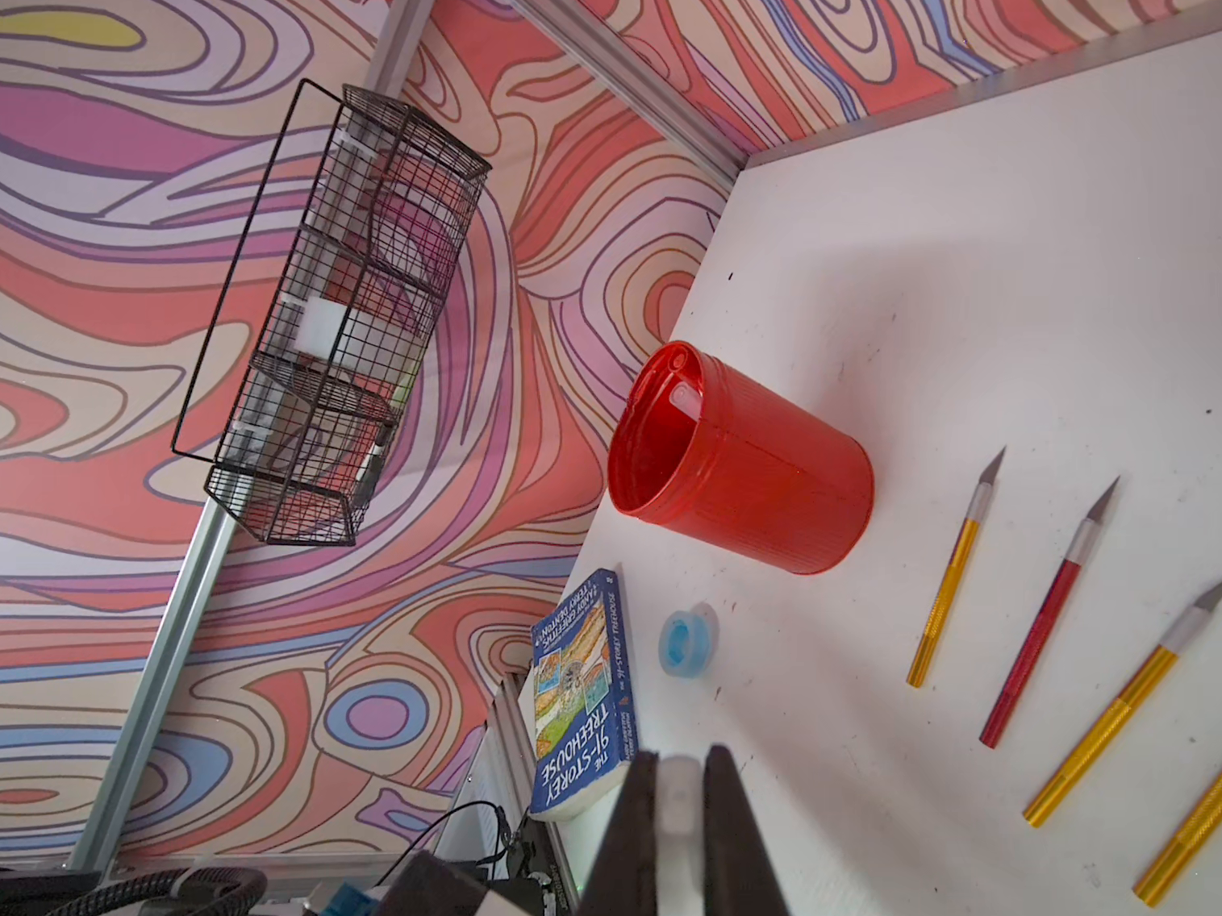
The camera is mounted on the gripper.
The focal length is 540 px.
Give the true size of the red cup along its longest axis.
That's around 181 mm.
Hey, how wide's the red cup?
Somewhere near 95 mm.
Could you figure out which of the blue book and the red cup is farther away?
The farther one is the blue book.
